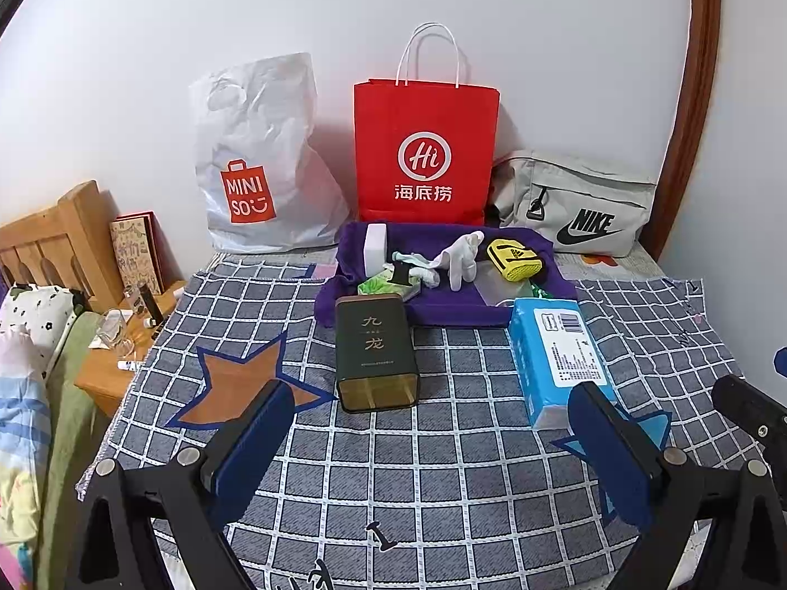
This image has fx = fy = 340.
> Taking horizontal pixel position as a number rising toward the right, does the white block at (x=376, y=246) score higher than the orange star?
A) yes
B) no
A
> In the camera view, does sliding the white glove away from the orange star mean moving it right or left?
A) right
B) left
A
> Listing them right to left as the camera sees them, which should I name first, the grey Nike pouch at (x=581, y=207) or the white glove?
A) the grey Nike pouch
B) the white glove
A
> Imagine arms parked at each side of the frame. Which arm, left or right, would need to stretch more to reach the yellow pouch at (x=515, y=260)?
A) right
B) left
B
